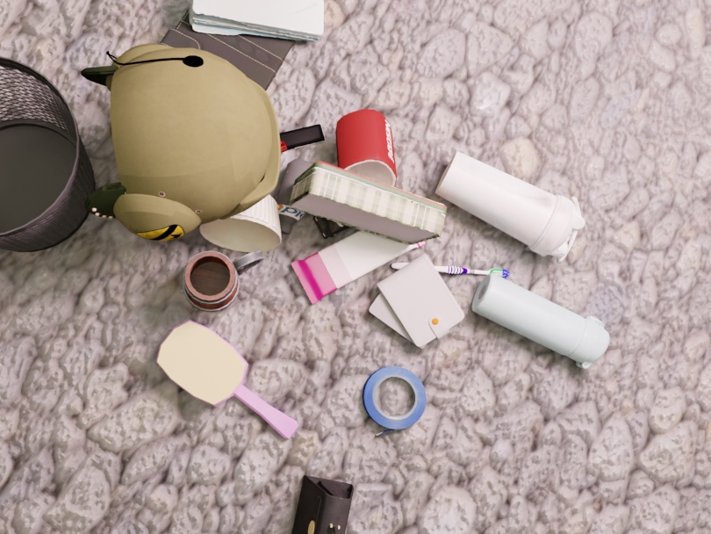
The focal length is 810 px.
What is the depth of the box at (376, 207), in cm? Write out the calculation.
Endpoints: (295, 180), (442, 230)
Real size: about 21.9 cm
Apparent size = sqrt((442 - 295)^2 + (230 - 180)^2) = 155 px
Distance from the camera = focal length * real size / apparent size = 810 * 21.9 / 155 = 114.4 cm
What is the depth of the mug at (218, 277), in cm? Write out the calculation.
Endpoints: (189, 260), (262, 260)
Real size: about 10.2 cm
Apparent size = 262 - 189 = 73 px
Distance from the camera = focal length * real size / apparent size = 810 * 10.2 / 73 = 113.2 cm
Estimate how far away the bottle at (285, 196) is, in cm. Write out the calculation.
Endpoints: (296, 159), (286, 235)
Real size: about 11.3 cm
Apparent size = sqrt((296 - 286)^2 + (235 - 159)^2) = 77 px
Distance from the camera = focal length * real size / apparent size = 810 * 11.3 / 77 = 118.9 cm
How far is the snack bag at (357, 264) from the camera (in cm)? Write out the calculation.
Endpoints: (308, 299), (423, 241)
Real size: about 19.2 cm
Apparent size = sqrt((423 - 308)^2 + (299 - 241)^2) = 129 px
Distance from the camera = focal length * real size / apparent size = 810 * 19.2 / 129 = 120.6 cm
